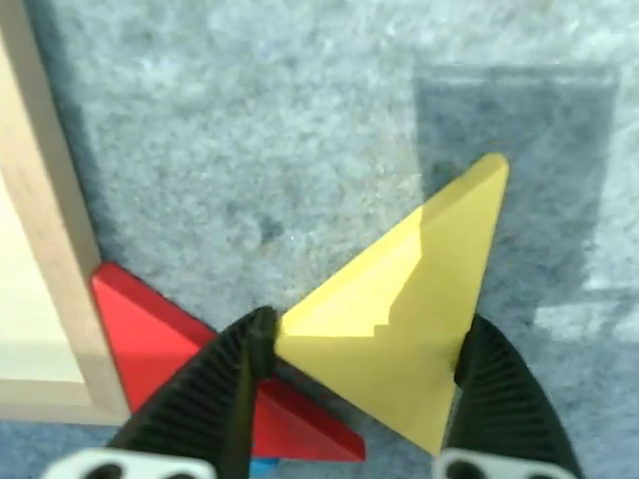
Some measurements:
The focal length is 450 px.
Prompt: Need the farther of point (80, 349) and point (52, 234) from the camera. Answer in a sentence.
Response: Between point (80, 349) and point (52, 234), the more distant from the lens is point (80, 349).

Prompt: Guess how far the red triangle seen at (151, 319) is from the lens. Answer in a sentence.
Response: From the viewpoint of this photo, the red triangle seen at (151, 319) is 107 mm away.

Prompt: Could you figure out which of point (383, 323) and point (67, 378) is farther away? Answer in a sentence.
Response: When point (383, 323) and point (67, 378) are compared by camera distance, the farther is point (67, 378).

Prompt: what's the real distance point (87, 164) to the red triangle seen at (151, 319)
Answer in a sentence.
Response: The vector from point (87, 164) to the red triangle seen at (151, 319) has a length of 38 mm.

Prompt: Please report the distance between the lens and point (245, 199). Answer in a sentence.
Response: Judging by eye, point (245, 199) is 98 mm from the camera.

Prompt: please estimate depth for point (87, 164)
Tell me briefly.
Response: The camera sees point (87, 164) at a depth of 95 mm.

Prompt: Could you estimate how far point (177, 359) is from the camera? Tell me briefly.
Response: The picture puts point (177, 359) at a depth of 114 mm.

